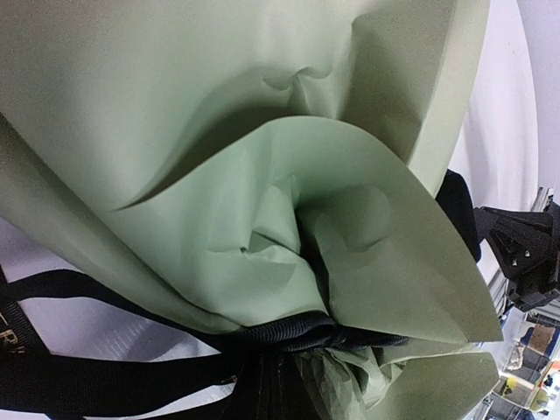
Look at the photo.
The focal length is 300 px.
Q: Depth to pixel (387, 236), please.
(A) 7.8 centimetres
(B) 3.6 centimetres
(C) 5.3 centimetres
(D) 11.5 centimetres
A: A
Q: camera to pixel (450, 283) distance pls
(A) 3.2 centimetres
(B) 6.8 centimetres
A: B
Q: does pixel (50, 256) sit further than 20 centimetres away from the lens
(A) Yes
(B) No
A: B
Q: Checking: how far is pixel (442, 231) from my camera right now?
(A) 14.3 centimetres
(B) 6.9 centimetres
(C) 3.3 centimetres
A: B
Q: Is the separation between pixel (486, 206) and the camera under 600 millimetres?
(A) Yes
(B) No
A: A
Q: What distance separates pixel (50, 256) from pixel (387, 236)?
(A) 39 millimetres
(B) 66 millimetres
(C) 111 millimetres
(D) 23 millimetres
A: C
